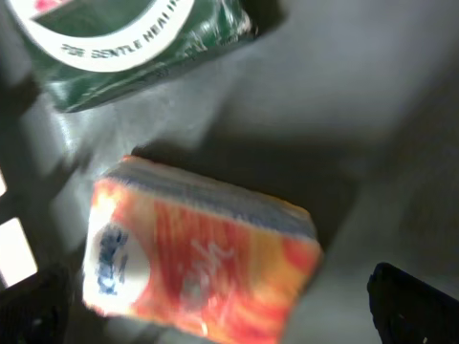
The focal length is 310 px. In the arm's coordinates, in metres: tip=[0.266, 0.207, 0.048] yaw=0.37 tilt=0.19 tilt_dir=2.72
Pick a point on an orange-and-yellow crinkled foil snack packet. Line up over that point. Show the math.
Orange-and-yellow crinkled foil snack packet: pixel (203, 258)
Going straight down, the gripper lands at: (215, 276)
Error right in the picture ≈ -0.004 m
Error up in the picture ≈ 0.006 m
Picture right, in the arm's axes = (cos(yaw), sin(yaw)) = (cos(0.37), sin(0.37)) = (0.932, 0.362)
Picture up, in the arm's axes = (-sin(yaw), cos(yaw)) = (-0.362, 0.932)
Move = error right * picture right + error up * picture up = -0.004 * (0.932, 0.362) + 0.006 * (-0.362, 0.932) = (-0.006, 0.004) m
New position = tip + move = (0.266, 0.207) + (-0.006, 0.004) = (0.260, 0.211) m
Length of the move = sqrt((-0.006)^2 + 0.004^2) = 0.007 m
Lined up before the move (within 0.02 m)? 0.007 < 0.02, so yes
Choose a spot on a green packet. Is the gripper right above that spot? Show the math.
Green packet: pixel (107, 44)
Going straight down, the gripper lands at: (215, 276)
Error right in the picture ≈ -0.032 m
Error up in the picture ≈ 0.068 m
Picture right, in the arm's axes = (cos(yaw), sin(yaw)) = (cos(0.37), sin(0.37)) = (0.932, 0.362)
Picture up, in the arm's axes = (-sin(yaw), cos(yaw)) = (-0.362, 0.932)
Move = error right * picture right + error up * picture up = -0.032 * (0.932, 0.362) + 0.068 * (-0.362, 0.932) = (-0.054, 0.052) m
New position = tip + move = (0.266, 0.207) + (-0.054, 0.052) = (0.212, 0.259) m
Length of the move = sqrt((-0.054)^2 + 0.052^2) = 0.075 m
Lined up (within 0.02 m)? 0.075 >= 0.02, so no
